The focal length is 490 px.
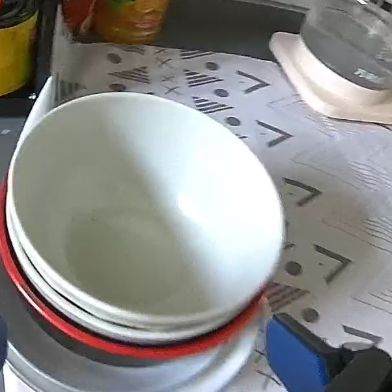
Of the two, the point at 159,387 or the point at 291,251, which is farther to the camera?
the point at 291,251

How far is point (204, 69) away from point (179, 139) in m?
0.288

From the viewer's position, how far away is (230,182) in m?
0.311

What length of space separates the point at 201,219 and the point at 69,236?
8.7 cm

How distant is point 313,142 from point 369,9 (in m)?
0.177

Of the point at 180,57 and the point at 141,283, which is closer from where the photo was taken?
the point at 141,283

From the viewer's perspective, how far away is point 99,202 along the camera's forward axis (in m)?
0.318

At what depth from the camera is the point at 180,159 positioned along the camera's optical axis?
32.5 cm

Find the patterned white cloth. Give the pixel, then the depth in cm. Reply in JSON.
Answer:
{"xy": [371, 188], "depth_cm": 55.0}

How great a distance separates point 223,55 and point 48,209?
1.333ft

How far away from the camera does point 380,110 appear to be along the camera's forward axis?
628mm

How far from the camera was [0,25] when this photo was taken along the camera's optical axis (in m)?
0.367

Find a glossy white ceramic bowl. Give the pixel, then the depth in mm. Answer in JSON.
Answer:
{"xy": [144, 199], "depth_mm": 332}

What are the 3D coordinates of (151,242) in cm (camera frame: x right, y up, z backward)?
(-3.0, -3.2, -32.9)

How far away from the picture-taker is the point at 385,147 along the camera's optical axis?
24.20 inches

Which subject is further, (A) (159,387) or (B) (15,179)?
(A) (159,387)

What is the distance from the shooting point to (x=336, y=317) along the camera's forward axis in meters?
0.419

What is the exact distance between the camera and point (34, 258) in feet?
0.743

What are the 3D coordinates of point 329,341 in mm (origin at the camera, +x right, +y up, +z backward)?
(119, -125, -401)

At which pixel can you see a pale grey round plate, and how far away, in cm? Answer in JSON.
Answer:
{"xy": [196, 375], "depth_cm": 29.9}
